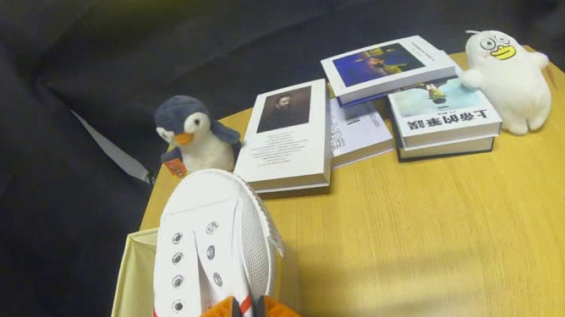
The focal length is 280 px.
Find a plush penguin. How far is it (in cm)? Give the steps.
Pixel: (201, 139)
Opposite edges: (158, 133), (238, 133)
Apparent size = 238 - 158 = 80 px
Actual size ~ 15.2 cm
Distance from the camera = focal length * actual size / apparent size = 280 * 15.2 / 80 = 53.2 cm
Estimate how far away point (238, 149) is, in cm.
56.1
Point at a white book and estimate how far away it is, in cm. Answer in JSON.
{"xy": [284, 158], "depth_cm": 45.2}
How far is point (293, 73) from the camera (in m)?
0.711
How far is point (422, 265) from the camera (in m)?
0.308
